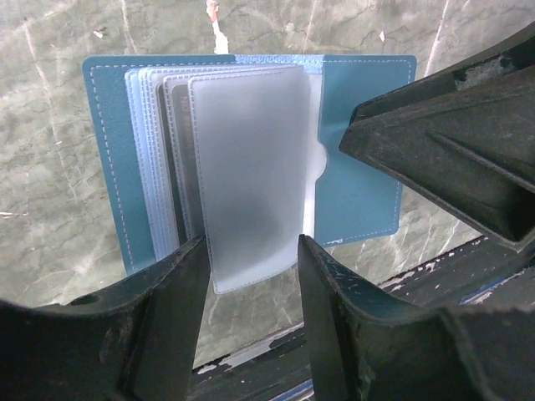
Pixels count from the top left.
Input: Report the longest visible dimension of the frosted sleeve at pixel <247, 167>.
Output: approximately 10.5 cm
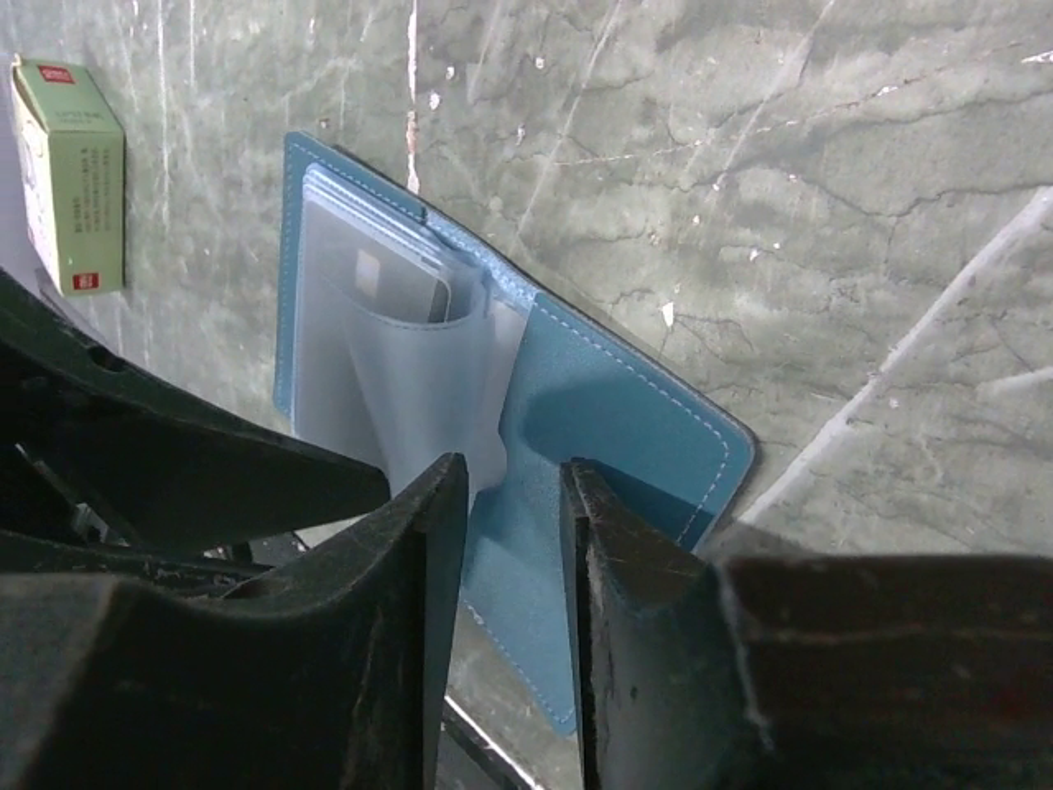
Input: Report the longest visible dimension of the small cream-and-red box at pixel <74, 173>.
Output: approximately 12.2 cm
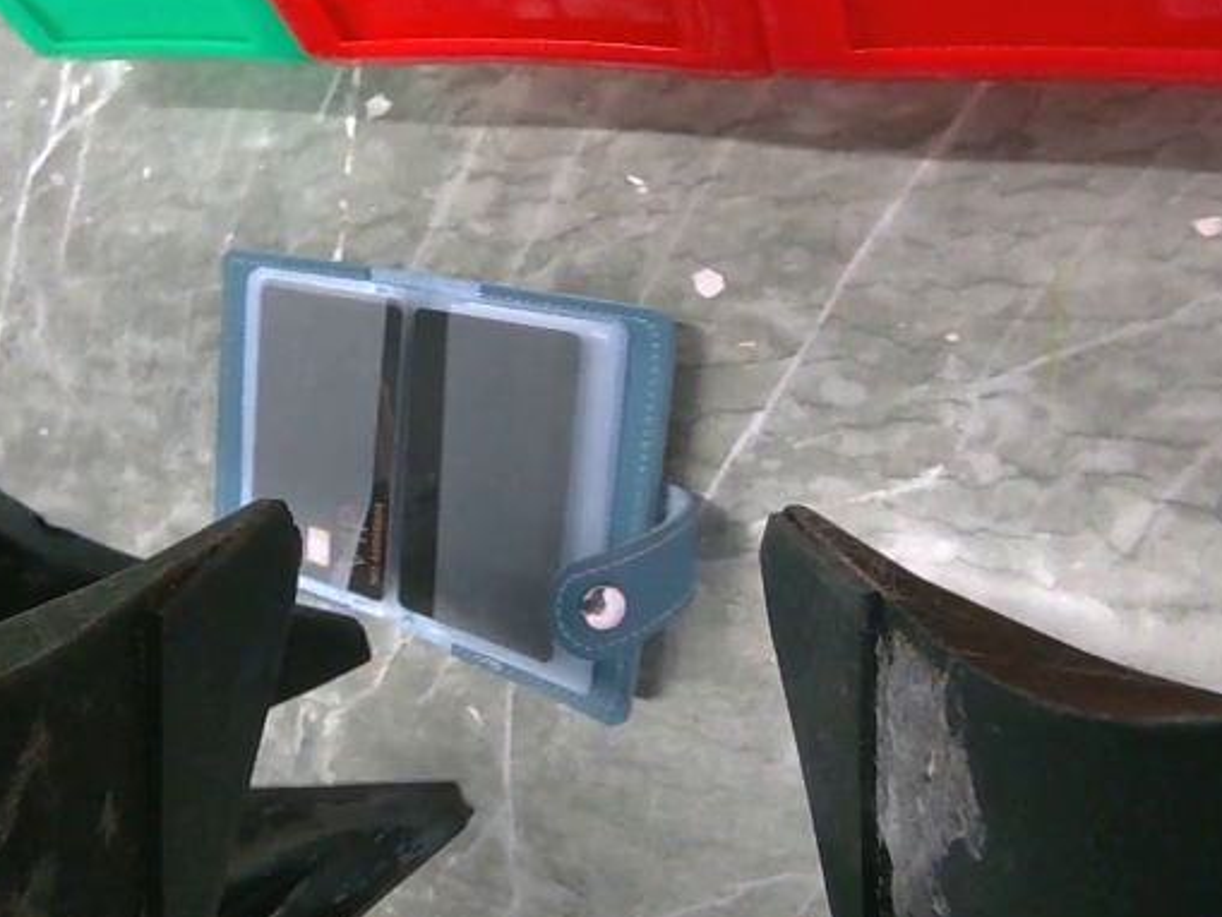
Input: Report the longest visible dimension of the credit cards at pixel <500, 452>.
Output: approximately 8.5 cm
